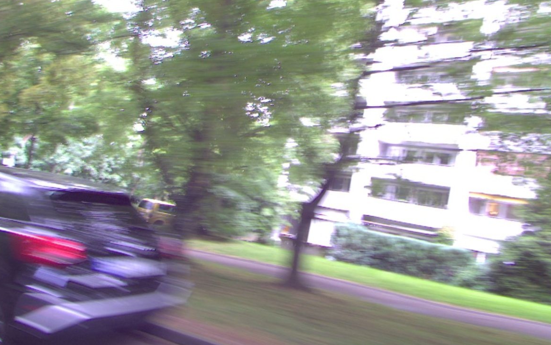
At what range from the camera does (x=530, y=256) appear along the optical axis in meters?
18.1

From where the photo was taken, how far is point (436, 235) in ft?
92.3

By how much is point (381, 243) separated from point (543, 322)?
12727 millimetres

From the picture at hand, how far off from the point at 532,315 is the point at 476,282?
9425mm

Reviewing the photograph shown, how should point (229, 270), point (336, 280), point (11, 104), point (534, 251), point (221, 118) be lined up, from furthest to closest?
1. point (11, 104)
2. point (534, 251)
3. point (336, 280)
4. point (229, 270)
5. point (221, 118)

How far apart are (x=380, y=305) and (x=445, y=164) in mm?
29114

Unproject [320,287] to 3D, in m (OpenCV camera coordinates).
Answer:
(1.07, 2.63, 11.01)

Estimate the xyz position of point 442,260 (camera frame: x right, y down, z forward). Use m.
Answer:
(7.57, 3.84, 20.99)

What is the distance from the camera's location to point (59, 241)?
3.51m

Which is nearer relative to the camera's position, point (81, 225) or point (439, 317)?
point (81, 225)

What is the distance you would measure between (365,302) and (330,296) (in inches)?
30.6

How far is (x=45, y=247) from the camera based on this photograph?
11.4ft

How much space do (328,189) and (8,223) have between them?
6220 mm

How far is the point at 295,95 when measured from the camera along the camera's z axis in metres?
8.04

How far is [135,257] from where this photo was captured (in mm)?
4007

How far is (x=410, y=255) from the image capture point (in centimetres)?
2186

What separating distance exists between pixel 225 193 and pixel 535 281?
12.4m

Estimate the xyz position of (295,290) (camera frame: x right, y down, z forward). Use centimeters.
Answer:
(39, 217, 888)

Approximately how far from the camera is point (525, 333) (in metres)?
8.53

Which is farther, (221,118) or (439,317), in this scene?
(439,317)

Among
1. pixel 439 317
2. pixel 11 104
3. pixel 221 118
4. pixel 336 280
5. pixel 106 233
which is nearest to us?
pixel 106 233

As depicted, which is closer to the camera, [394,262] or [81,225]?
[81,225]

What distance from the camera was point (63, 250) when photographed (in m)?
3.68
